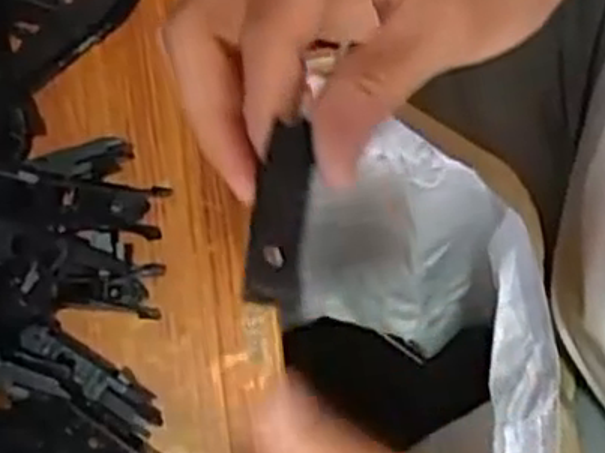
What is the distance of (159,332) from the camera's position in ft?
1.17

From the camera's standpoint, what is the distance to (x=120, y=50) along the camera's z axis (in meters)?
0.39

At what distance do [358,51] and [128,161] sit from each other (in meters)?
0.15

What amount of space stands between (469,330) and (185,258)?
10.89 inches

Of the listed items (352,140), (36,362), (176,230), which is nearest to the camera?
(352,140)

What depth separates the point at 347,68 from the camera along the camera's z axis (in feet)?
0.80

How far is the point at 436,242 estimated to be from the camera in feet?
1.57

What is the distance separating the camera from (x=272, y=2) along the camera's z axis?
0.809ft

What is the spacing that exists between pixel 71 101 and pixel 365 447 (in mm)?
203

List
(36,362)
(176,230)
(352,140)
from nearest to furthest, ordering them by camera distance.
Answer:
1. (352,140)
2. (36,362)
3. (176,230)

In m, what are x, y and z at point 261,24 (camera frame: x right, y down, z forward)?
(-0.010, -0.050, 0.246)

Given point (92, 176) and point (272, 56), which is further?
point (92, 176)

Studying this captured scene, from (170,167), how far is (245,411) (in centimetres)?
9.8

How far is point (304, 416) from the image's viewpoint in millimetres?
246

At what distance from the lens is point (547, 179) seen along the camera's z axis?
0.50m

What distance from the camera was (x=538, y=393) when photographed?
1.104 feet

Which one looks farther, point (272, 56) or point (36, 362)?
point (36, 362)

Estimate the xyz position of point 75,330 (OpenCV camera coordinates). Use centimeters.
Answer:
(-8.5, 3.9, 35.6)

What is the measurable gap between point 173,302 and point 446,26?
0.521ft

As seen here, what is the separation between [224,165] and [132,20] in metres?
0.16

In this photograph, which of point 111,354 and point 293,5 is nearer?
point 293,5

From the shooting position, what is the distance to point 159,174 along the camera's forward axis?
0.37 m

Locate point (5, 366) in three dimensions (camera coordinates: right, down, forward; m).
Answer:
(-0.100, 0.047, 0.315)
